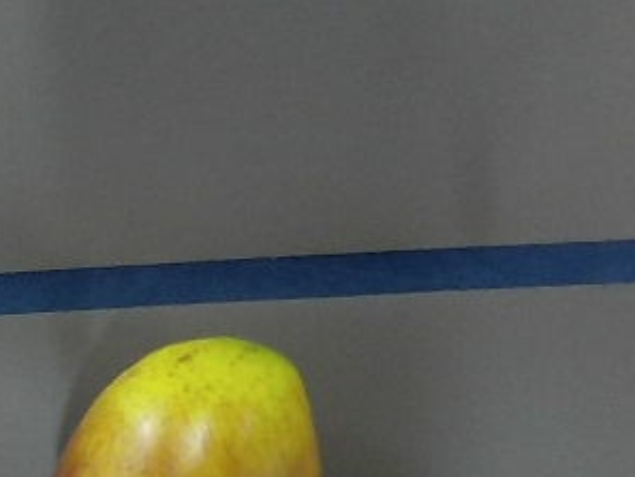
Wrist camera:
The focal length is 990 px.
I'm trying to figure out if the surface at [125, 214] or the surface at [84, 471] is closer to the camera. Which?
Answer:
surface at [84, 471]
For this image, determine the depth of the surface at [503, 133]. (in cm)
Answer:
23.2
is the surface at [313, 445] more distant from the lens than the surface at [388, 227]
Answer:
no
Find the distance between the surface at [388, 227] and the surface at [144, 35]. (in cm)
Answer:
7.0
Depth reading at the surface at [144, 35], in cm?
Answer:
22.2
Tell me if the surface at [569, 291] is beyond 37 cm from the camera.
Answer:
no
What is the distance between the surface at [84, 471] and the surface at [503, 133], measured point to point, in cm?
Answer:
12.0
